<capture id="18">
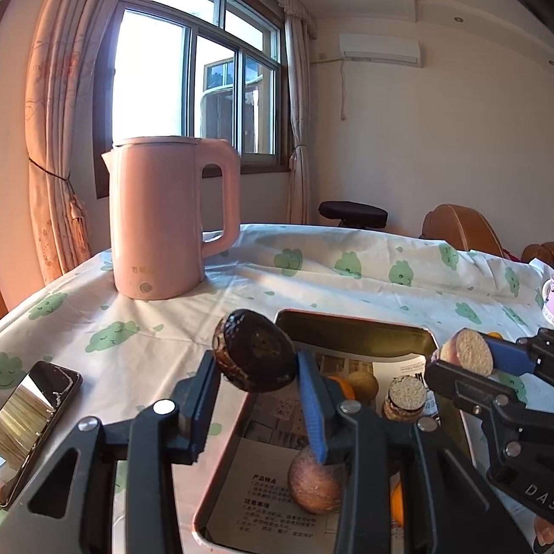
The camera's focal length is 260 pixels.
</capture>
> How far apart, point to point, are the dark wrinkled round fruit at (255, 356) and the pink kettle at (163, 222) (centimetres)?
25.5
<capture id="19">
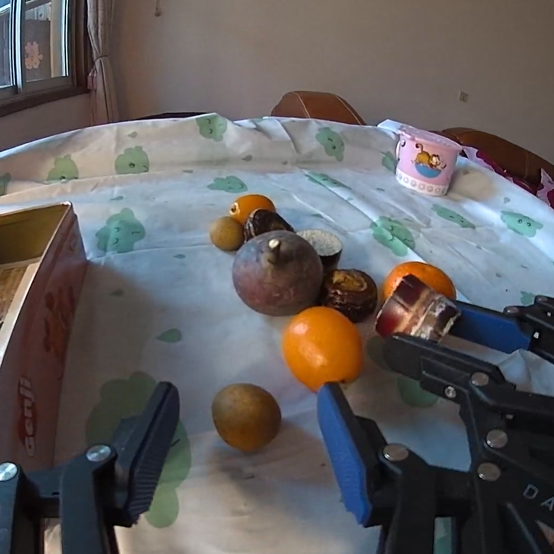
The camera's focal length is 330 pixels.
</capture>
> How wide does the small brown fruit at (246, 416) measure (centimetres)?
2.5
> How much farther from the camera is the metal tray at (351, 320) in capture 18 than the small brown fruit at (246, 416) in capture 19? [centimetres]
11.4
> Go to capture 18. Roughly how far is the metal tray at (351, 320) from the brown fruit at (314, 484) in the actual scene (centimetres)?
15.1
